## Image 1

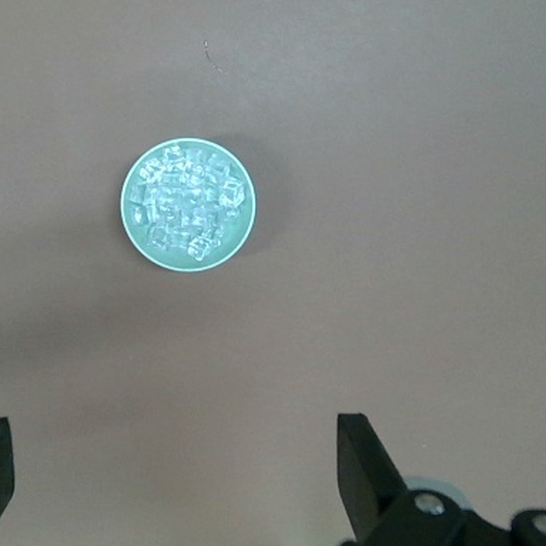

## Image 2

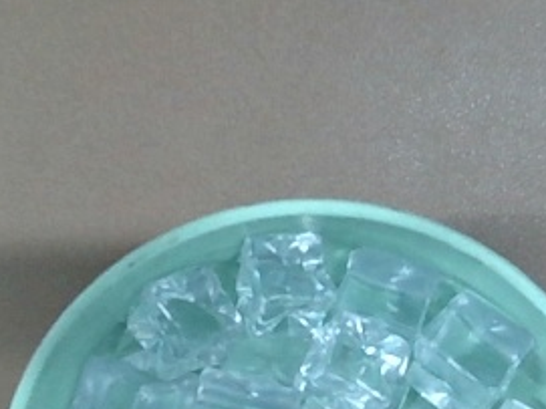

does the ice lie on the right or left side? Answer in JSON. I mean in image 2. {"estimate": "right"}
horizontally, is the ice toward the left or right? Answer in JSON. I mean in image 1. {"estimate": "left"}
